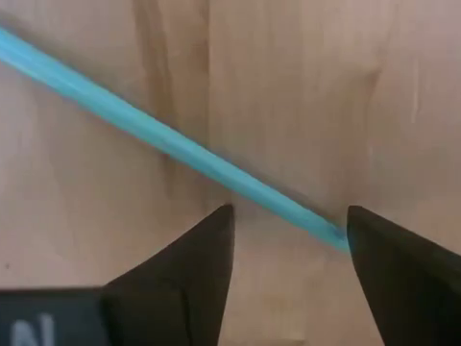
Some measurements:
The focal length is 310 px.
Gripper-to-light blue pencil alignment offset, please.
3.9 centimeters to the left, 3.9 centimeters up.
